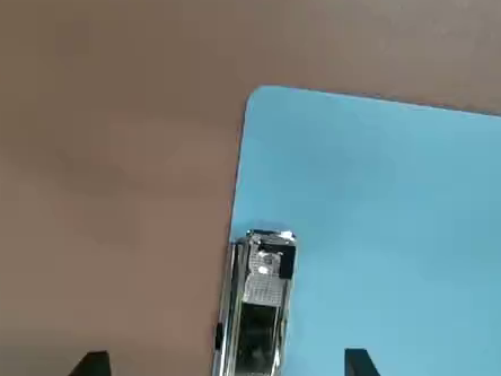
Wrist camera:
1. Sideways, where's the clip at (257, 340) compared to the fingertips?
0.9 centimetres to the right
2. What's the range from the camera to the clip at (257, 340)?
Roughly 19.1 centimetres
